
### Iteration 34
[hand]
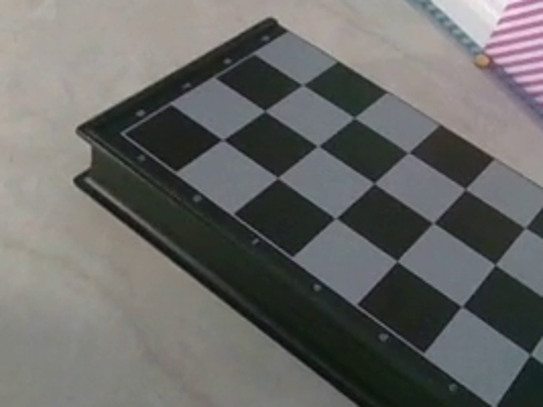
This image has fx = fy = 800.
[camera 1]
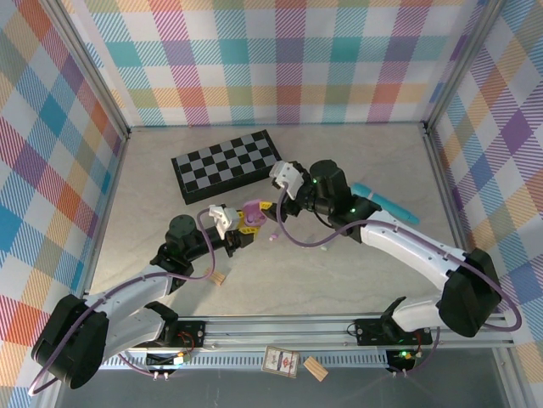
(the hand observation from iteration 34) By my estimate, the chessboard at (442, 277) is 417 mm from the camera.
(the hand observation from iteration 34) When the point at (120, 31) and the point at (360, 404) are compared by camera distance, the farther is the point at (120, 31).

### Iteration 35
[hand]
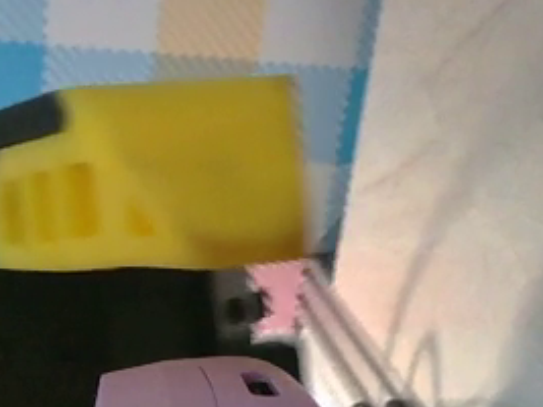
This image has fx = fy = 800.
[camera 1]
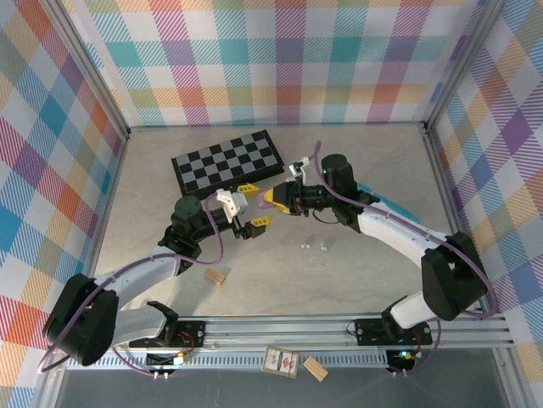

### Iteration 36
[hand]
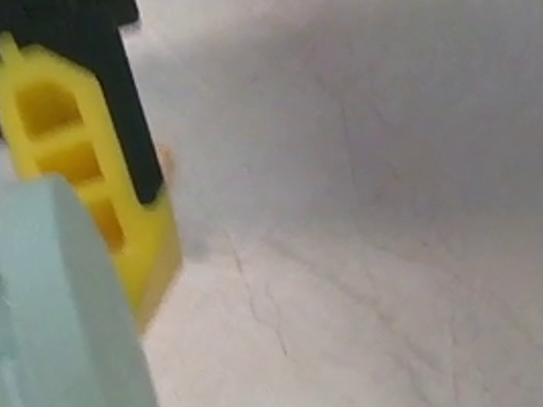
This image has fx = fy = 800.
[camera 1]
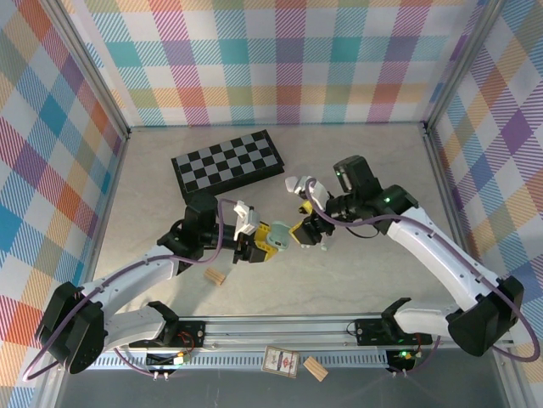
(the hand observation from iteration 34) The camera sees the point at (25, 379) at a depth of 368 mm.
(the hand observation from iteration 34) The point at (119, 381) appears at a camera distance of 379 mm.
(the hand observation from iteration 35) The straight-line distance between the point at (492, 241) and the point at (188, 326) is 327 mm.
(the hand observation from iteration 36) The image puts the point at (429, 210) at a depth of 382 mm.
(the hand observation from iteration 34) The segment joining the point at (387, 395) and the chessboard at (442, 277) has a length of 69 mm.
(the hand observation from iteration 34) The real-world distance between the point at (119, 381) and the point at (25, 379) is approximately 44 mm.
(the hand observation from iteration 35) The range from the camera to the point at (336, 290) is 688 mm.
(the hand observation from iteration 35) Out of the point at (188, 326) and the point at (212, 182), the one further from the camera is the point at (188, 326).
